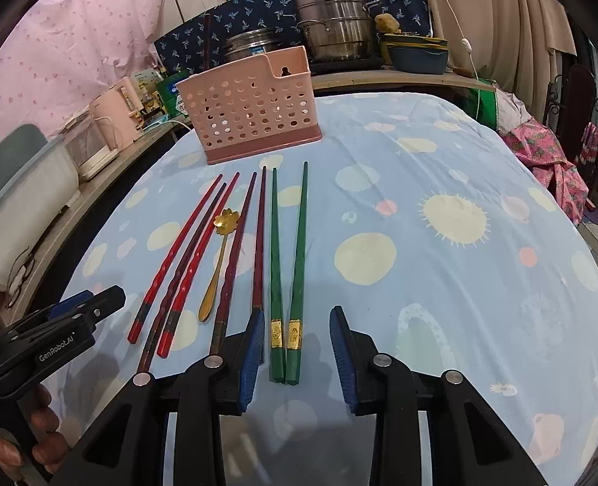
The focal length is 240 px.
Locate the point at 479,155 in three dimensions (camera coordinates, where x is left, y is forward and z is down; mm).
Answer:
(-234, 237, -118)

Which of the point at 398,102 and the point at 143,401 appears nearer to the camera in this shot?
the point at 143,401

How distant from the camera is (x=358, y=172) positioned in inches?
9.75

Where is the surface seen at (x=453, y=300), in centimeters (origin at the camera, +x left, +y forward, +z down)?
(-10.1, 13.2, 3.6)

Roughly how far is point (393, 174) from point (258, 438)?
252 millimetres

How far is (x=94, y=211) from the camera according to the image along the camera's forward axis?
1.490ft

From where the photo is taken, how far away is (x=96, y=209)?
0.46m

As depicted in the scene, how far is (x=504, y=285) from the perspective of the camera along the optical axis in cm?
12.6

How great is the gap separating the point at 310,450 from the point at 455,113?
53.7 cm

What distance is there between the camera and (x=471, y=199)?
0.618ft

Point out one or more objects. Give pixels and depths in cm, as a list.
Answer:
- spoon (219,261): 20.3 cm

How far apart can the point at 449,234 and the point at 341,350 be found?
13.8cm

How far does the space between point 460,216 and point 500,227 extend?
41 mm

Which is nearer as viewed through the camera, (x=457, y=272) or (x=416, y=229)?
(x=457, y=272)

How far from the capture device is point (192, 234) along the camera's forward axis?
0.787 ft

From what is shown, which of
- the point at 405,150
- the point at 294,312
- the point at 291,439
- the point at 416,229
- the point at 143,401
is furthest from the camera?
the point at 405,150

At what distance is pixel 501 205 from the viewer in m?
0.17

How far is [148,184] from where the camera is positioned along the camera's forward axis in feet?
1.25
